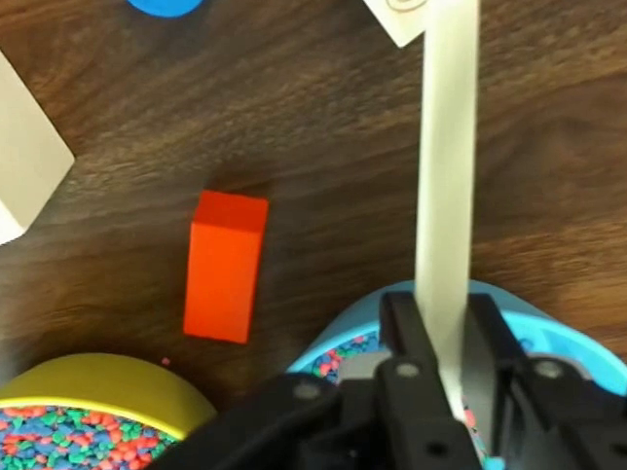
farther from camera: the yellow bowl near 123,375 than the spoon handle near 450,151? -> Yes
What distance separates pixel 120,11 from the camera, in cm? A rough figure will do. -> Estimated at 28cm.
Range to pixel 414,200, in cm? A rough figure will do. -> Approximately 31cm.
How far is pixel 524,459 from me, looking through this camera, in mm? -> Pixel 524,459 sits about 127mm away.
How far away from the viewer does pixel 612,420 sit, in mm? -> Somewhere near 105mm.
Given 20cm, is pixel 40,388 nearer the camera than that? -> No
